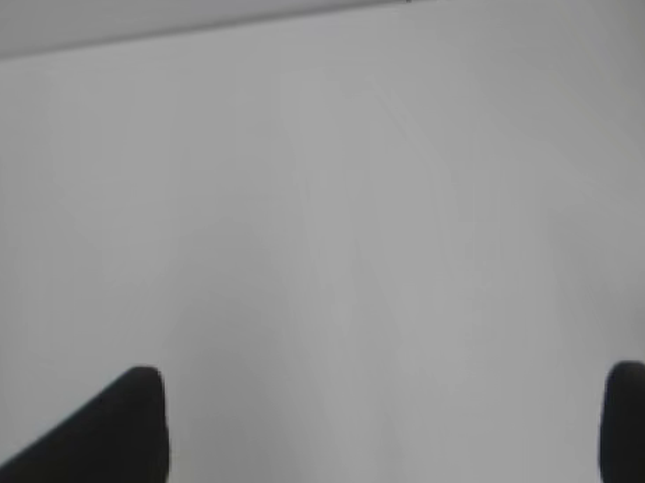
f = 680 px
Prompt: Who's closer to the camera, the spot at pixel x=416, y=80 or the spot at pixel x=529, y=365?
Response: spot at pixel x=529, y=365

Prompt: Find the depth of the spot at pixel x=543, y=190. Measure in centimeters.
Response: 47.1

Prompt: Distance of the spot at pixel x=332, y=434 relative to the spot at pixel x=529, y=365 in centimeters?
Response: 12.9

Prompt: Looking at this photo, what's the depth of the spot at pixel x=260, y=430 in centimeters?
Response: 42.9

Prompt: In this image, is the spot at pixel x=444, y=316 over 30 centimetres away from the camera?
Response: Yes

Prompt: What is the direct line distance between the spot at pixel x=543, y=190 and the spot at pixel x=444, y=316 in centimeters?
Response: 11.6

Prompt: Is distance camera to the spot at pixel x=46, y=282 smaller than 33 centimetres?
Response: No

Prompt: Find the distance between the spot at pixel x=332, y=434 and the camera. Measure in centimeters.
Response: 42.3

